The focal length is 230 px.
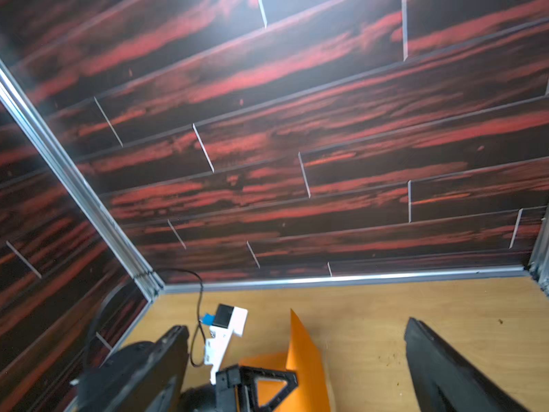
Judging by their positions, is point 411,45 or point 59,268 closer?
point 411,45

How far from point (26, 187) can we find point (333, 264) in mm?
854

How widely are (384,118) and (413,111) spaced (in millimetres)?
53

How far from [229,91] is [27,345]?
30.35 inches

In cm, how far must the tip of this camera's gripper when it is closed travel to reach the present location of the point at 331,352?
50.3

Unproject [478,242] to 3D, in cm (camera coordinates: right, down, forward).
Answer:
(49.9, 8.3, 52.6)

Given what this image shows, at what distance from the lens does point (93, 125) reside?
635mm

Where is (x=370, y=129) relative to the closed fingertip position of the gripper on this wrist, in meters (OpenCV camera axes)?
(0.194, -0.198, 0.372)

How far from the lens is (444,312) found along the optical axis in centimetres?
49.2

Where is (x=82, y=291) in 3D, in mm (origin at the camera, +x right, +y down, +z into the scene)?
(-579, 242, 748)

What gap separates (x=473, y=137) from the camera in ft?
1.385

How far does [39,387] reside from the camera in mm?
640

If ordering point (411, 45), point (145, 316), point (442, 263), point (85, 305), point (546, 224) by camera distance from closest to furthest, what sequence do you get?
1. point (411, 45)
2. point (546, 224)
3. point (442, 263)
4. point (85, 305)
5. point (145, 316)

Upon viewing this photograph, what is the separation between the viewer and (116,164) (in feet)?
2.243

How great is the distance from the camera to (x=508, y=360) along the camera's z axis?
38.8 centimetres

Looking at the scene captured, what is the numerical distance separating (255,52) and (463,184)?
50.4 centimetres

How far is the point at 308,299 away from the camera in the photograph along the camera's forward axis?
0.646m

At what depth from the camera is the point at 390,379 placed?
43.1 cm

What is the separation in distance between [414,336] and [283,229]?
56.8cm

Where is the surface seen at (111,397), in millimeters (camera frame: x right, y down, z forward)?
(-42, 46, 64)

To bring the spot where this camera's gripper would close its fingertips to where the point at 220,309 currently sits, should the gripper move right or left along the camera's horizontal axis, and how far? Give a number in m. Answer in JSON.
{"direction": "left", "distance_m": 0.084}

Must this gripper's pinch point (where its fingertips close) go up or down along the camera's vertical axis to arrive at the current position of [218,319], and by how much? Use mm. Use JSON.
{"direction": "down", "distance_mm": 100}

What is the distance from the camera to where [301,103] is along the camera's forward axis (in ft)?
1.553

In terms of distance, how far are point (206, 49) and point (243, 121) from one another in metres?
0.142

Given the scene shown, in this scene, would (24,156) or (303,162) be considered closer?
(303,162)

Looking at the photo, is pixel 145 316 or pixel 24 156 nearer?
pixel 24 156

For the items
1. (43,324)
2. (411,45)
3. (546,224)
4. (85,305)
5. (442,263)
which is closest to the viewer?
(411,45)
